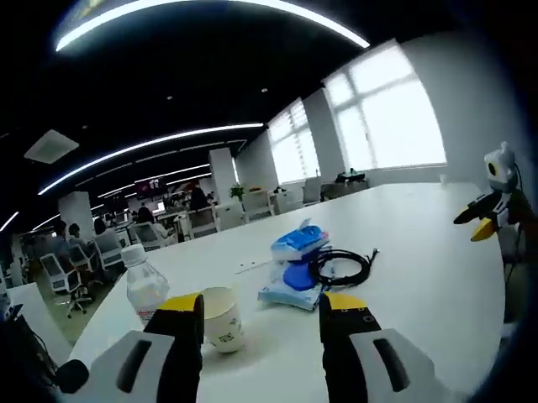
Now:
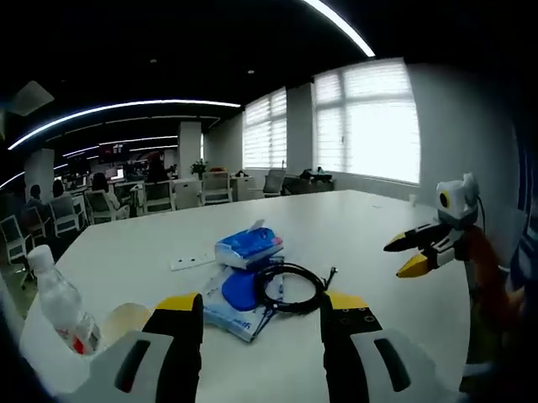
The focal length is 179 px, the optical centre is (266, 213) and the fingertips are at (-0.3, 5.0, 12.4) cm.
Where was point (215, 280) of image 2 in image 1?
[276, 272]
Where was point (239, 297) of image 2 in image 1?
[299, 280]
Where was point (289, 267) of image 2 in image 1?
[337, 253]
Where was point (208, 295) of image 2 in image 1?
[272, 283]
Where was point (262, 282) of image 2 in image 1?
[316, 267]
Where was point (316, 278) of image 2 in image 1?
[361, 258]
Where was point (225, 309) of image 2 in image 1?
[287, 290]
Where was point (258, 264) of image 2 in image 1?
[310, 254]
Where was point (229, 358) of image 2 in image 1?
[292, 327]
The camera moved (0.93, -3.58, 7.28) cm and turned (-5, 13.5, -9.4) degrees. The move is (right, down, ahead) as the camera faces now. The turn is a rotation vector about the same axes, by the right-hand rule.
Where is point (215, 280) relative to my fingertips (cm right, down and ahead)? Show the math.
In image 1: (276, 272)
Lens distortion: too large to triangulate
Depth ~ 31.3 cm
Right of the camera ~ -9.7 cm
Down from the camera ~ 12.9 cm
From the fingertips = (right, down, depth) - fingertips = (-9.7, 12.9, 31.3) - (-0.3, 5.0, 12.4) = (-9.4, 7.9, 18.9) cm
Would closing now pinch that exact spot? no
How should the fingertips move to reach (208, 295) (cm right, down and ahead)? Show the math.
In image 1: (272, 283)
Lens distortion: too large to triangulate
Depth ~ 26.5 cm
Right of the camera ~ -9.8 cm
Down from the camera ~ 13.9 cm
From the fingertips = (right, down, depth) - fingertips = (-9.8, 13.9, 26.5) - (-0.3, 5.0, 12.4) = (-9.5, 8.9, 14.1) cm
Would closing now pinch that exact spot? no
